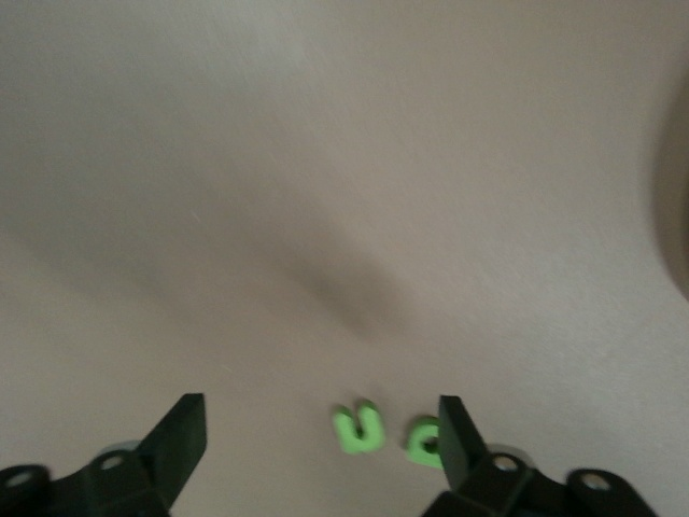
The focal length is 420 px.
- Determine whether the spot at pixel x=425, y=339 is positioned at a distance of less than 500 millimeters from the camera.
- yes
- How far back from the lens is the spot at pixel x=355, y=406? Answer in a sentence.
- The distance from the camera to the spot at pixel x=355, y=406 is 228 millimeters.
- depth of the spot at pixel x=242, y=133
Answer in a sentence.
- The spot at pixel x=242, y=133 is at a depth of 210 millimeters.
